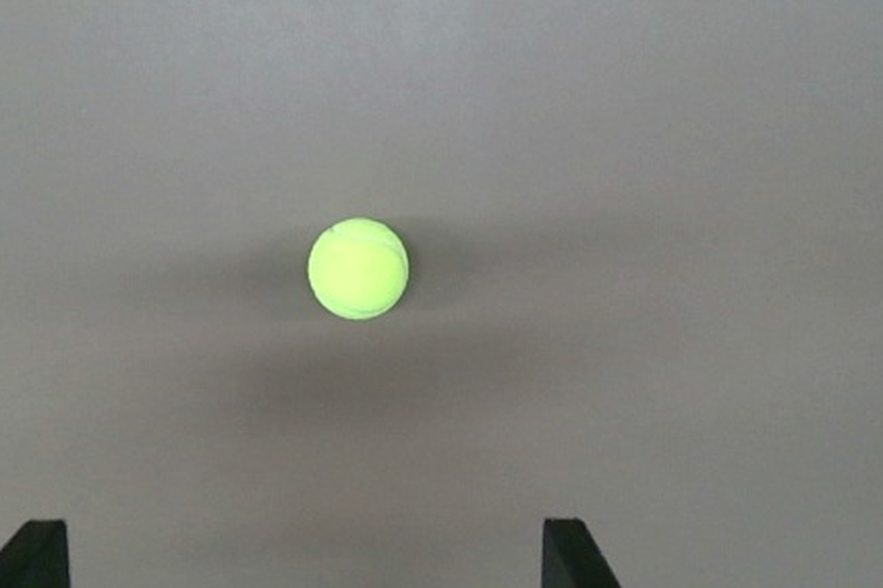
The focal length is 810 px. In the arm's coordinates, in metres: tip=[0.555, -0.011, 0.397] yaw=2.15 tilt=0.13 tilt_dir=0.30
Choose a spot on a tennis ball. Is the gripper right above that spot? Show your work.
Tennis ball: at (359, 255)
Spot straight below the gripper: (364, 200)
Offset right in the picture ≈ 0.000 m
Offset up in the picture ≈ -0.019 m
Picture right, in the arm's axes = (cos(yaw), sin(yaw)) = (cos(2.15), sin(2.15)) = (-0.547, 0.837)
Picture up, in the arm's axes = (-sin(yaw), cos(yaw)) = (-0.837, -0.547)
Move = offset right * picture right + offset up * picture up = 0.000 * (-0.547, 0.837) + (-0.019) * (-0.837, -0.547) = (0.016, 0.010) m
Target = tip + move = (0.555, -0.011) + (0.016, 0.010) = (0.571, -0.001) m
Length of the move = sqrt(0.016^2 + 0.010^2) = 0.019 m
Lined up (within 0.02 m)? 0.019 < 0.02, so yes
